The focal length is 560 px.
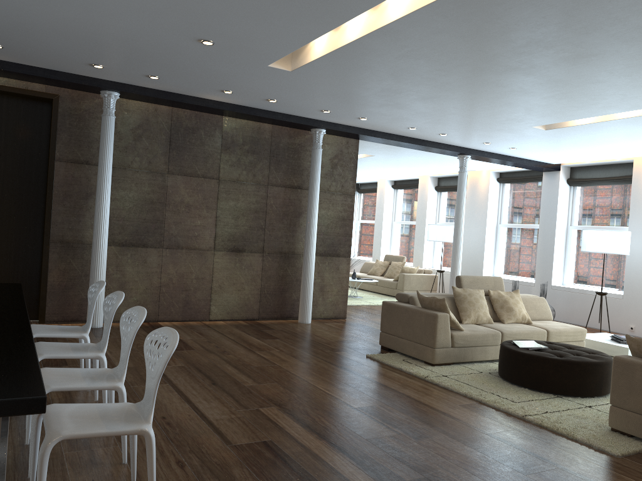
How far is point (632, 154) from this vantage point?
29.6ft

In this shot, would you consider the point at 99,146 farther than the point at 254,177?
No

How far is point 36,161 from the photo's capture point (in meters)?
6.89

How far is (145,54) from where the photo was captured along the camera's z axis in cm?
552

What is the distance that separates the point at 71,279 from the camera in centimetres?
694

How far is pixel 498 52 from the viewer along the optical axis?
15.6 ft

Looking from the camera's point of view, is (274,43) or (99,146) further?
(99,146)

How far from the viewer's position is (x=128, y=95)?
6.92 meters

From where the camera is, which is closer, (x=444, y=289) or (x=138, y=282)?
(x=138, y=282)

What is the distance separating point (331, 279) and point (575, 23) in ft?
18.1

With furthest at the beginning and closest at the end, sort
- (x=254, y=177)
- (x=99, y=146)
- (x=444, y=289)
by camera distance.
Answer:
1. (x=444, y=289)
2. (x=254, y=177)
3. (x=99, y=146)

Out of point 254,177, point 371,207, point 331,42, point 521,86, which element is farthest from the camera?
point 371,207

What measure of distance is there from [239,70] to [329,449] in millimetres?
3997

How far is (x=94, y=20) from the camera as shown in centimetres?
466

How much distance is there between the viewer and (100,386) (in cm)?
301

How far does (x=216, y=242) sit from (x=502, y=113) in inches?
164

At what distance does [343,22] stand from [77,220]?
4.40m

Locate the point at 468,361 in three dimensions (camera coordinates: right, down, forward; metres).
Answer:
(1.64, 1.34, 6.16)

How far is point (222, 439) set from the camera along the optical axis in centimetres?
352

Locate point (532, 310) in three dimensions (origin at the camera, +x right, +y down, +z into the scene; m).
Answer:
(2.83, 0.94, 7.44)

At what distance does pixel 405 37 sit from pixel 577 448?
335cm

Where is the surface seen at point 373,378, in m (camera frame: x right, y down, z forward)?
(0.51, 1.32, 5.31)

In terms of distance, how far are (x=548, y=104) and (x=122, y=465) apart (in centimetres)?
564
